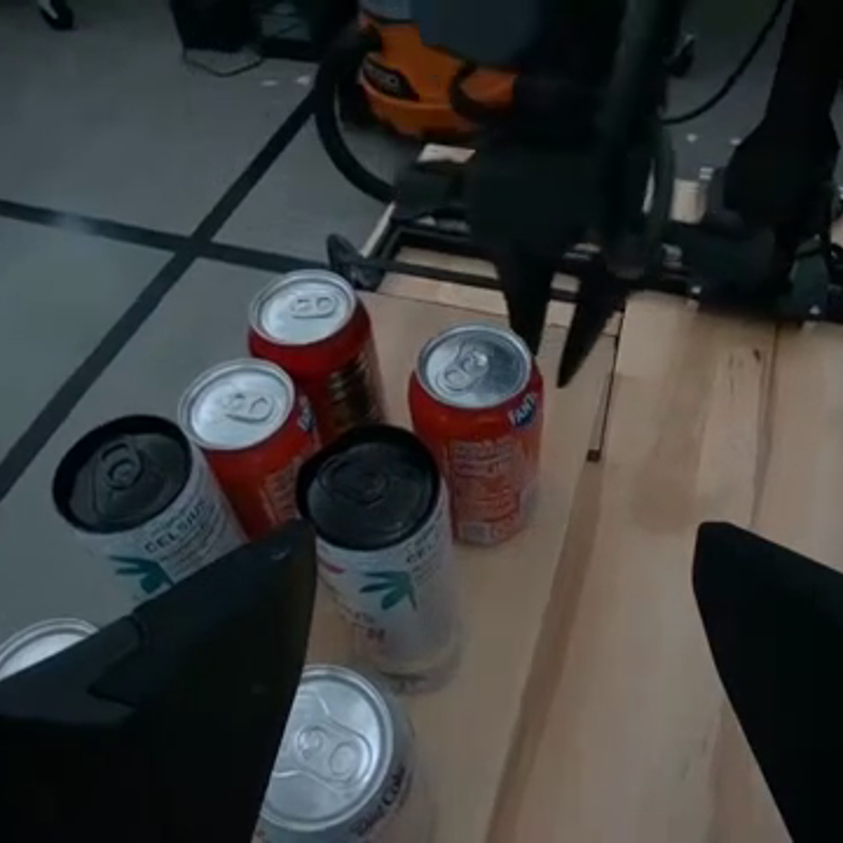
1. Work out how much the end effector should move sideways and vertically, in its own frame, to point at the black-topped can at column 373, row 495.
3.6 centimeters to the left, 6.2 centimeters down
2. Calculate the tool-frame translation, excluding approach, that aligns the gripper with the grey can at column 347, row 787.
4.1 centimeters to the left, 13.8 centimeters down
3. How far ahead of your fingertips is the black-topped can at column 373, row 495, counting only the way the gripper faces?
15.6 centimeters
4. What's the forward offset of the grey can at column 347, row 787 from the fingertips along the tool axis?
9.4 centimeters
